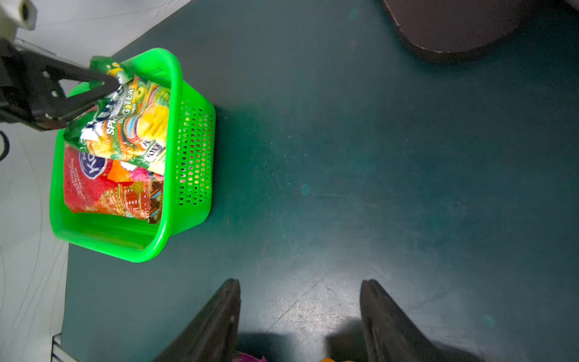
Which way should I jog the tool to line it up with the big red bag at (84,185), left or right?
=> The side of the gripper that the big red bag at (84,185) is on is the left.
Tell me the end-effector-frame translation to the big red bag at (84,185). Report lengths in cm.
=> Measured from the fingertips in the gripper's own frame, the big red bag at (84,185) lies 36.6 cm to the left, 8.1 cm down and 24.6 cm forward.
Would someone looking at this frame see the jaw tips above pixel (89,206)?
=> No.
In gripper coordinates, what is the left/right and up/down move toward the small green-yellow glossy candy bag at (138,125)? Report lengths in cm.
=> Aligning the claw with the small green-yellow glossy candy bag at (138,125) in the tool frame takes 21.1 cm to the left and 2.5 cm up.
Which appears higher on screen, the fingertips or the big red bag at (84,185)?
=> In the image, the big red bag at (84,185) appears higher than the fingertips.
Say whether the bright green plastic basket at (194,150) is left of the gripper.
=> Yes
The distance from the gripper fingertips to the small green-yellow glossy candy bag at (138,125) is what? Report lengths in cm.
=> Right now, the small green-yellow glossy candy bag at (138,125) is 29.7 cm from the gripper tips.
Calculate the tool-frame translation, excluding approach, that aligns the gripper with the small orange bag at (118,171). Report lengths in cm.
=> Aligning the claw with the small orange bag at (118,171) in the end effector's frame takes 29.1 cm to the left and 5.2 cm down.
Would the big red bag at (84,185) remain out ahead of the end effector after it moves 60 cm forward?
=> No
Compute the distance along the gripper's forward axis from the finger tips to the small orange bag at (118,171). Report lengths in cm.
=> In the gripper's forward direction, the gap from the tips to the small orange bag at (118,171) measures 23.9 cm.
